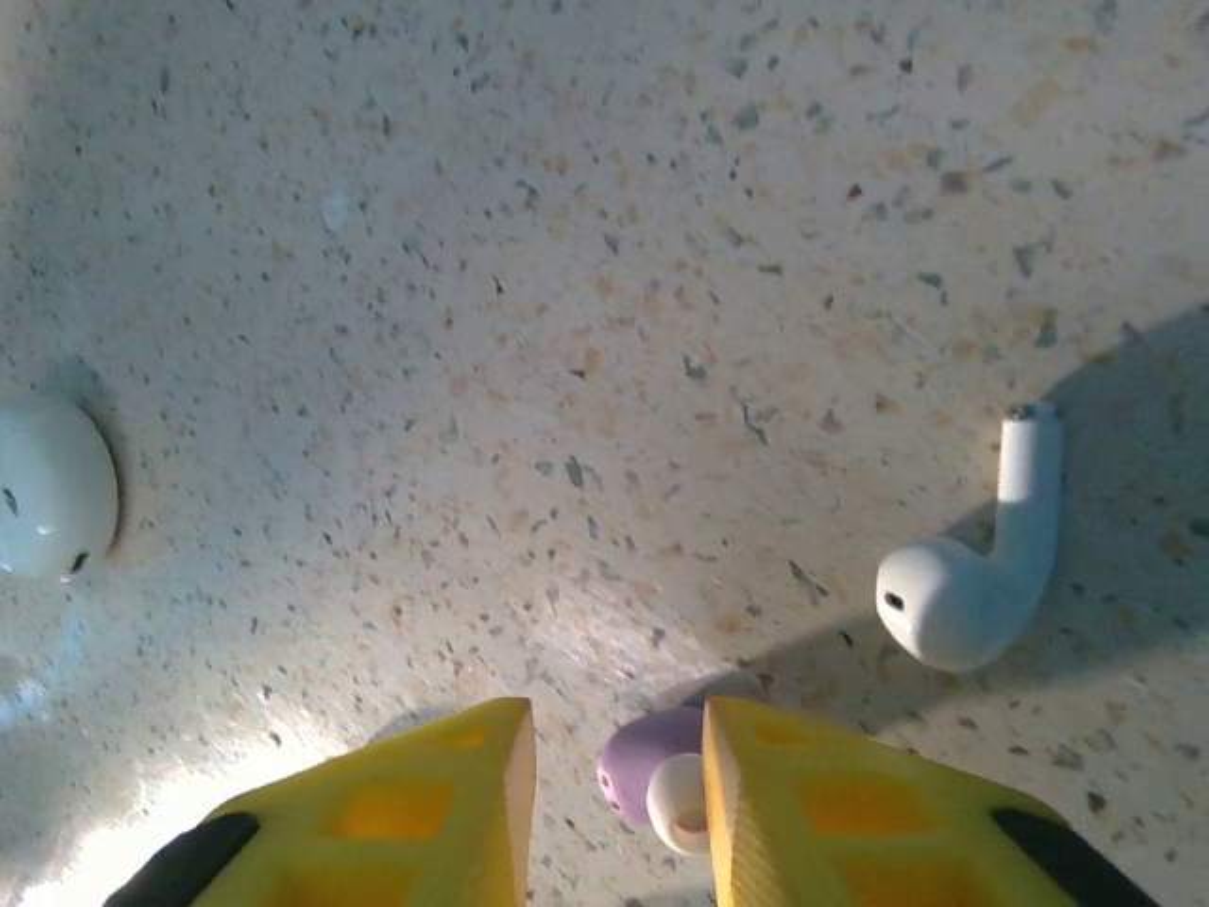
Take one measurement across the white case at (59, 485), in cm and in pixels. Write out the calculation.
Physical size ≈ 4.6 cm
Endpoints: (59, 397), (59, 579)
Size in the image = 579 − 397 = 182 px
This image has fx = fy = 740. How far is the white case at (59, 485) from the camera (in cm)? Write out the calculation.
Depth = focal length × physical size / size in the image = 740 × 4.6 / 182 = 18.7 cm
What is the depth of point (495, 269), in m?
0.12
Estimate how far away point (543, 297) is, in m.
0.12
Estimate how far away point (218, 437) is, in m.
0.17
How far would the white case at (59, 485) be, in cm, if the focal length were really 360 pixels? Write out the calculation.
Depth = focal length × physical size / size in the image = 360 × 4.6 / 182 = 9.1 cm
